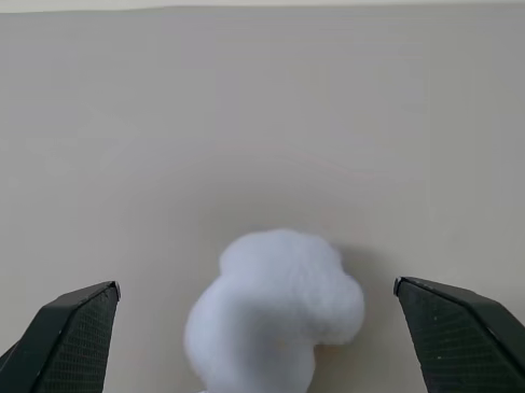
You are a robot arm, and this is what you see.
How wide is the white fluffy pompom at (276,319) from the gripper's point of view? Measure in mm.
Approximately 44 millimetres.

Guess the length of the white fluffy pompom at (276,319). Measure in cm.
Approximately 6.8 centimetres.

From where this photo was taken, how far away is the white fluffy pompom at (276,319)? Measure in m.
Approximately 0.144 metres.

